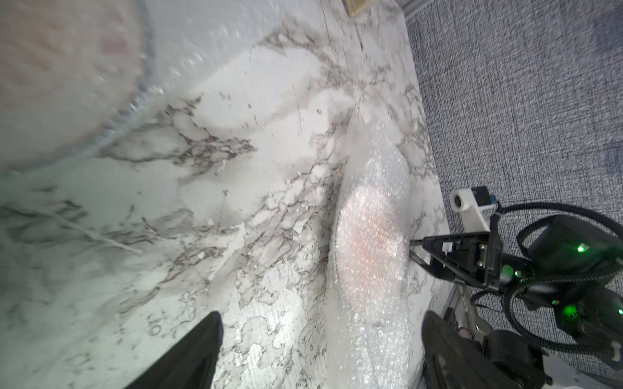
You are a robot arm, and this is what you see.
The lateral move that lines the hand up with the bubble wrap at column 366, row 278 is 65 millimeters to the right.
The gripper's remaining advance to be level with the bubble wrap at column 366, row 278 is 144 millimeters.
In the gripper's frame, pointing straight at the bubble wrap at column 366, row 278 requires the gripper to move down.
